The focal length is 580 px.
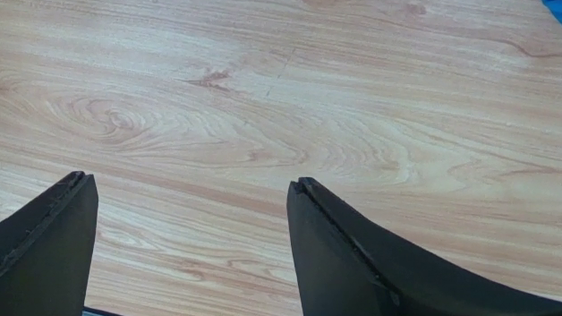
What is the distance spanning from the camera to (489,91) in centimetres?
31.0

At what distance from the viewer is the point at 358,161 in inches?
13.31

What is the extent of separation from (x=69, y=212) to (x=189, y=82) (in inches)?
8.26

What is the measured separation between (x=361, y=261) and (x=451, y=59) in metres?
0.23

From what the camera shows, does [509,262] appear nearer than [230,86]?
No

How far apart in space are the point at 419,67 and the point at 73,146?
209 mm

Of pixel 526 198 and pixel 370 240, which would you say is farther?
pixel 526 198

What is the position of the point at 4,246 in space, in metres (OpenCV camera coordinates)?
(-0.046, 0.015, 0.091)

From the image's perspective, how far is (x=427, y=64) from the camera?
0.30 metres

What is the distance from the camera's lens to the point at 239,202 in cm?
36.1

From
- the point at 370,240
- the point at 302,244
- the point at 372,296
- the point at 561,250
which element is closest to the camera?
the point at 372,296

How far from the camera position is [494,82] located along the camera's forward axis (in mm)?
307

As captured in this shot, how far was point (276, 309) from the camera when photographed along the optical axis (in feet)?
1.32

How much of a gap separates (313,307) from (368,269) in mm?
35

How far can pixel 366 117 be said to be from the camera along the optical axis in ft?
1.06

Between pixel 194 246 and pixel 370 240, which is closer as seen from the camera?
pixel 370 240

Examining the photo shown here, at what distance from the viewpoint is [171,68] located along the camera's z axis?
317 millimetres

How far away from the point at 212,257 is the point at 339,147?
11.8 centimetres

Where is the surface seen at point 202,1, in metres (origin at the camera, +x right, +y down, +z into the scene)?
(-0.041, -0.082, 0.296)

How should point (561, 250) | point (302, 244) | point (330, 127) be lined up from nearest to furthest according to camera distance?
point (302, 244)
point (330, 127)
point (561, 250)

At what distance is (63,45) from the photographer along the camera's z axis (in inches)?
12.42

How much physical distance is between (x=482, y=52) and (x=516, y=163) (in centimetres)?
6.8

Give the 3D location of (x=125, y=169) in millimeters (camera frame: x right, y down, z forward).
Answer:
(-98, 7, 356)
